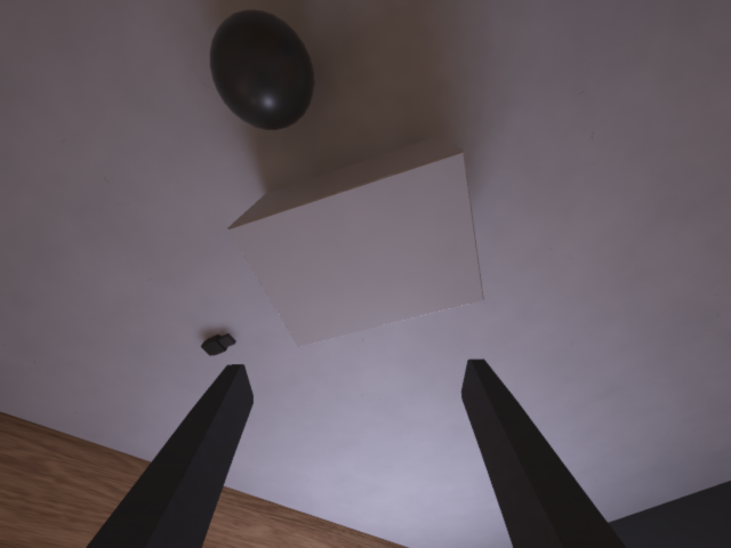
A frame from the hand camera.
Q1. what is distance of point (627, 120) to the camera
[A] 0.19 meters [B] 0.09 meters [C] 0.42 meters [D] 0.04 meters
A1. [A] 0.19 meters

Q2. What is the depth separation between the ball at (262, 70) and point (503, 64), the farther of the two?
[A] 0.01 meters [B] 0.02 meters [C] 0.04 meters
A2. [C] 0.04 meters

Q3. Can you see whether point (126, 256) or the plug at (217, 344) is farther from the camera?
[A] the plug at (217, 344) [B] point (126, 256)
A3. [A] the plug at (217, 344)

